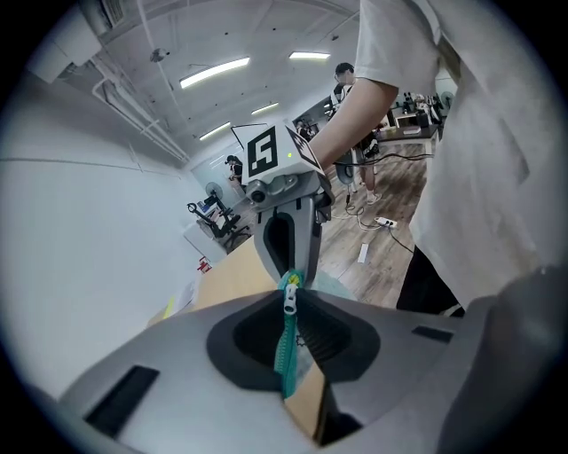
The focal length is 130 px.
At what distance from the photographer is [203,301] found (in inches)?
18.68

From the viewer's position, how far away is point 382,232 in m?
1.207

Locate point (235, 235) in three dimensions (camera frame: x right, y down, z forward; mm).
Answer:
(-1037, 196, 2612)

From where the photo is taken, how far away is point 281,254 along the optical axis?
0.160 metres

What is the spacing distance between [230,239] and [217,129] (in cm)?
419.7

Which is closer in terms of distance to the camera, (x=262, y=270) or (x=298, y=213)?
(x=298, y=213)

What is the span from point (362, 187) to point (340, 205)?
559mm

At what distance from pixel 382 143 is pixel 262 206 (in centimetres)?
165.4

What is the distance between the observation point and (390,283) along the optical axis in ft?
2.714

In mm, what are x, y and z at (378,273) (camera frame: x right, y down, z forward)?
(743, 389, 933)

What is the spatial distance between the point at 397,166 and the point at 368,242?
1.978m

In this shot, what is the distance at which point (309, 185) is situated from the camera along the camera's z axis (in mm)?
141

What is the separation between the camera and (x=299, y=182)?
0.482 ft

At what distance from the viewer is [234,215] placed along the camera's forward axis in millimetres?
2498

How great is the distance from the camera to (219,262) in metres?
0.682

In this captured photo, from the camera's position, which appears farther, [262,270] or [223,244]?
[223,244]

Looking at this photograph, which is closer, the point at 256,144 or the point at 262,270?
the point at 256,144
